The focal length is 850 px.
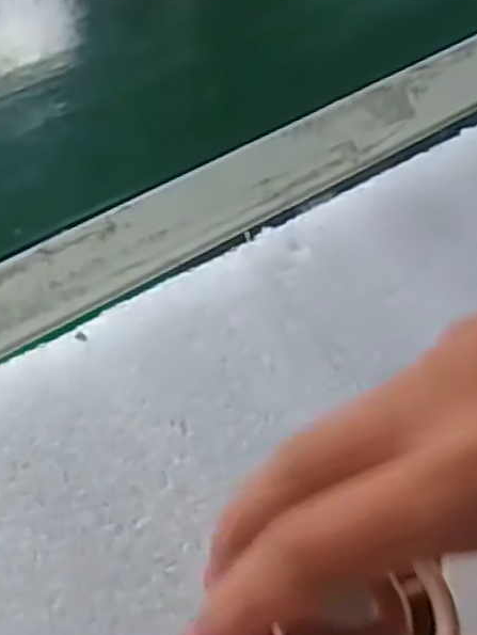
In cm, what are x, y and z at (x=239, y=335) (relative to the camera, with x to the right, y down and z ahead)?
(0.0, 0.6, 32.1)

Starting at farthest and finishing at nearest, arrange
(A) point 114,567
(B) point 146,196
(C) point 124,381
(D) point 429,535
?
(B) point 146,196, (C) point 124,381, (A) point 114,567, (D) point 429,535

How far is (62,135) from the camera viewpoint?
414 millimetres

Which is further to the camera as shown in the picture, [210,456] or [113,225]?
[113,225]

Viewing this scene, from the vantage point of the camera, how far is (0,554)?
0.271 metres

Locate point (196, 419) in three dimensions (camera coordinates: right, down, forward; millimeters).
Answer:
(-15, 35, 304)

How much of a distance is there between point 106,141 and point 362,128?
0.130 meters

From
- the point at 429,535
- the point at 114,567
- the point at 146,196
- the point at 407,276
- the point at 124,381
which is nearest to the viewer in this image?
the point at 429,535

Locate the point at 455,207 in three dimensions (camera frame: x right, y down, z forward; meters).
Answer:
(0.094, -0.048, 0.374)

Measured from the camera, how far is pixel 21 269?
364 millimetres

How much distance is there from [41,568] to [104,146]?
21.9 cm

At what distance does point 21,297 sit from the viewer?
0.356 m

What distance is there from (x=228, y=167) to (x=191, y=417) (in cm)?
14.2

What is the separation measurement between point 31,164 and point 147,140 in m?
0.060

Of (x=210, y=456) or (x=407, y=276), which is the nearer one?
(x=210, y=456)

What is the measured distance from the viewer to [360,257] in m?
0.351

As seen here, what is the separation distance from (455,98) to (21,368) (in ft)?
0.882

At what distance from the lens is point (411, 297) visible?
13.54 inches

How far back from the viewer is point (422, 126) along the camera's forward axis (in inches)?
16.93

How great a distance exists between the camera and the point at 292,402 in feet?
1.017

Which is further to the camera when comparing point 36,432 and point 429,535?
point 36,432

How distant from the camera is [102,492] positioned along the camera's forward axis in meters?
0.286
